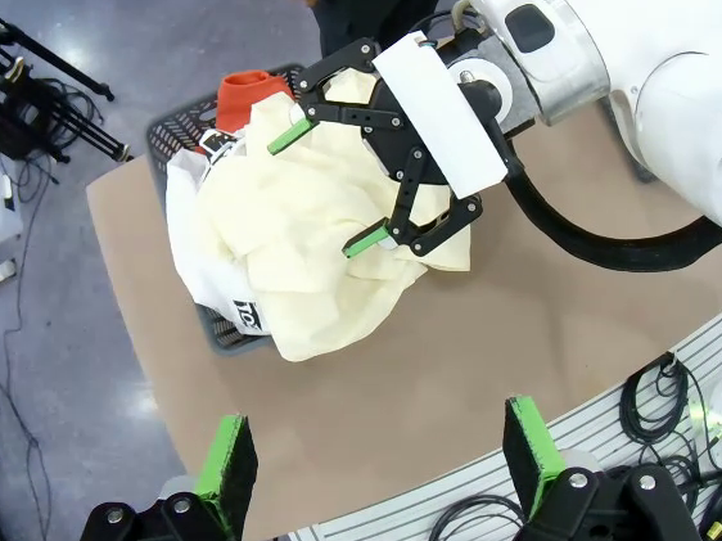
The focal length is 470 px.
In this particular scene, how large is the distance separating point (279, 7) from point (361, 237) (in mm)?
1626

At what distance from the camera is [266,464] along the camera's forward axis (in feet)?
1.981

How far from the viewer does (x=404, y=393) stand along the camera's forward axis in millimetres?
617

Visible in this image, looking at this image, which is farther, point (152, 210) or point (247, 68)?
point (247, 68)

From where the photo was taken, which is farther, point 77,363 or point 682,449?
point 77,363

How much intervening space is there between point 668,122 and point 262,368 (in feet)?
1.802

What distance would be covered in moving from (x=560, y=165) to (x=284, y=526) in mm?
673

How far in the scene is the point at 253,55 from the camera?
1.557 meters

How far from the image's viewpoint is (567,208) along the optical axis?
2.109 ft

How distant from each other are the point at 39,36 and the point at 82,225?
101.6cm

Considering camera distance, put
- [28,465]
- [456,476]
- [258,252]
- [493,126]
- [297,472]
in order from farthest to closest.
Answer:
[28,465], [456,476], [297,472], [258,252], [493,126]

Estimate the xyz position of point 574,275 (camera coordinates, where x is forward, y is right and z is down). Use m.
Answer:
(0.635, 0.315, 0.007)

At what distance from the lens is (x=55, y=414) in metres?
1.429

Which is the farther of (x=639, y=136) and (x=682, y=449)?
(x=682, y=449)

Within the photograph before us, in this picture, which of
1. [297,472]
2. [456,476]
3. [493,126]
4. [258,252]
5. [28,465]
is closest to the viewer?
[493,126]

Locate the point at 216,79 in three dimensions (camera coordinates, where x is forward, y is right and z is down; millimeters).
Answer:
(1546, -526, -700)

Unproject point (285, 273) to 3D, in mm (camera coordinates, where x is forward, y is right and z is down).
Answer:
(403, -66, 2)

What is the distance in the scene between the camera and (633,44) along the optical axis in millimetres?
219

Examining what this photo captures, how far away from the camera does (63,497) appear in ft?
4.594

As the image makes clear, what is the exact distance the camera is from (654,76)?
0.735 feet

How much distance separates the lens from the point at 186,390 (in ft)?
1.997

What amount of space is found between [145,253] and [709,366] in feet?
3.553

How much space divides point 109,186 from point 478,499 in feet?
2.632
